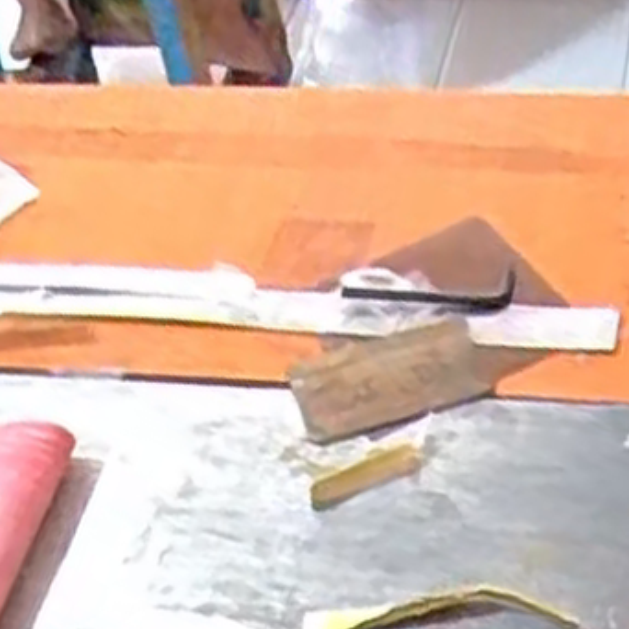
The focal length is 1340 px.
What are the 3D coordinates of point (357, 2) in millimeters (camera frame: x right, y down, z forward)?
(84, -576, 2557)

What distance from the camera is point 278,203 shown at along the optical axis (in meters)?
0.709

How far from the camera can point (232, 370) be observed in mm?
581

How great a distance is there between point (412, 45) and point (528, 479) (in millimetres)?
2162

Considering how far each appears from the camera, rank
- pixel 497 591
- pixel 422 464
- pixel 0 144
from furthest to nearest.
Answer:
pixel 0 144 > pixel 422 464 > pixel 497 591

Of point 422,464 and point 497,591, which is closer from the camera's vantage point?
point 497,591

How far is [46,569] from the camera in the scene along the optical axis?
52.1 centimetres

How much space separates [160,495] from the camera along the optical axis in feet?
1.764

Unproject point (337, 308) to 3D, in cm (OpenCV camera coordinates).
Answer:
(1.0, -0.3, 59.7)

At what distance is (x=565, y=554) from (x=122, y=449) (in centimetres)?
19.0

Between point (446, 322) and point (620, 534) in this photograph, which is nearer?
point (620, 534)

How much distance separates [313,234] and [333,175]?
6.7 centimetres

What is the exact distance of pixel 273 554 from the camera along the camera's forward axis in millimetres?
507

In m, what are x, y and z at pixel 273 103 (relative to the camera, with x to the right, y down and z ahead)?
(-0.020, -0.107, 0.704)

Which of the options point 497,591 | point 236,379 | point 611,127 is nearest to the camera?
point 497,591

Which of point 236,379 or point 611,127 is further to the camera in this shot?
point 611,127

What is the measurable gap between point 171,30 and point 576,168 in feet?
4.072

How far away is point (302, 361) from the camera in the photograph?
577 millimetres

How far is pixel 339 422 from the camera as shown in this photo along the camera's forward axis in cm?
54.9

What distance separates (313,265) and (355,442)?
5.07 inches

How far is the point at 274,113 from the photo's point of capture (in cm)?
70.2

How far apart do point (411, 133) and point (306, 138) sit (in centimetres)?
5.3

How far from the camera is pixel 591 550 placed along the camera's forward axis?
0.481 meters
